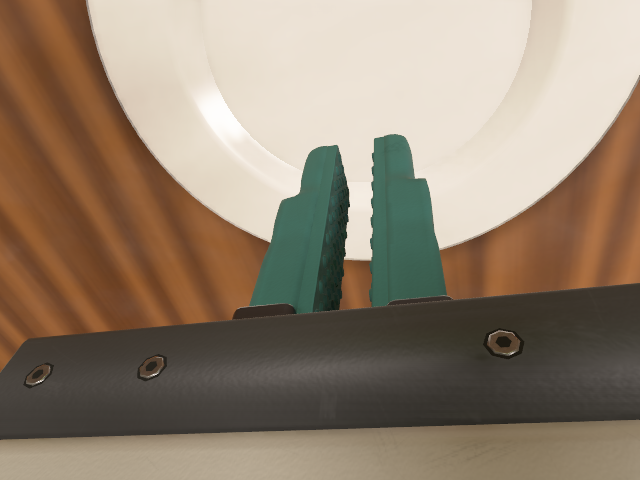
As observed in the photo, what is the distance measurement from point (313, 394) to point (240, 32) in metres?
0.230

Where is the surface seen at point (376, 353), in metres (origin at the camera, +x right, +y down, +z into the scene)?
(0.008, 0.015, 0.061)

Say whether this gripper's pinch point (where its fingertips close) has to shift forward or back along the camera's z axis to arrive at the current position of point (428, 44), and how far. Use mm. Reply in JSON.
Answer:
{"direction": "forward", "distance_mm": 86}

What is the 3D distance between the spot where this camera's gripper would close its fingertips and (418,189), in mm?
41

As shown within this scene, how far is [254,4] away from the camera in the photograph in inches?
9.18

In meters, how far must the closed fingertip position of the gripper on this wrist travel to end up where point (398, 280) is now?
0.070

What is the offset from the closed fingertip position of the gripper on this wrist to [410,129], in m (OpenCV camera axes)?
(0.040, -0.041, 0.116)

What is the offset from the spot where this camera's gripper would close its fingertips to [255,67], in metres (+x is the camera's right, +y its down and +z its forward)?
(-0.050, -0.073, 0.103)

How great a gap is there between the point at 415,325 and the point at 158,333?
0.042 meters

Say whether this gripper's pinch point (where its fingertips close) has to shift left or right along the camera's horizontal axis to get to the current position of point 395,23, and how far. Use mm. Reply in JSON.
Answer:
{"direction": "right", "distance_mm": 25}

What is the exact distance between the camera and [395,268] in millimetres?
91

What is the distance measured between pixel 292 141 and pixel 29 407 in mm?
230

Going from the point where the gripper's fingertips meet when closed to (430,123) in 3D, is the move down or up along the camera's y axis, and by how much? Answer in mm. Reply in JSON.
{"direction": "up", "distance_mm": 44}

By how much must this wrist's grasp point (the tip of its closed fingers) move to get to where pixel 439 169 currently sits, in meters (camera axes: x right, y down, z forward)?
(0.060, -0.019, 0.127)

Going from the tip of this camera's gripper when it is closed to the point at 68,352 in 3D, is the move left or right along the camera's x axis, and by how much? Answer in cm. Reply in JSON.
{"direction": "left", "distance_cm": 5.6}

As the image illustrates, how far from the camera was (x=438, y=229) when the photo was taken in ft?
0.965

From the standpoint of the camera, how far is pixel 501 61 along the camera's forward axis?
0.238 m

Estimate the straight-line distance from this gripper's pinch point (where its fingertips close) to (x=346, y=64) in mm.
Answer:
121

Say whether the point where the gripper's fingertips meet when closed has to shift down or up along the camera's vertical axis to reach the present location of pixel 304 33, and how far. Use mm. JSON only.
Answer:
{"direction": "up", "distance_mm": 85}

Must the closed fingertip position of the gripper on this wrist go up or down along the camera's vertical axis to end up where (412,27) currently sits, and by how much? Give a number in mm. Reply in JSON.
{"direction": "up", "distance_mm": 85}
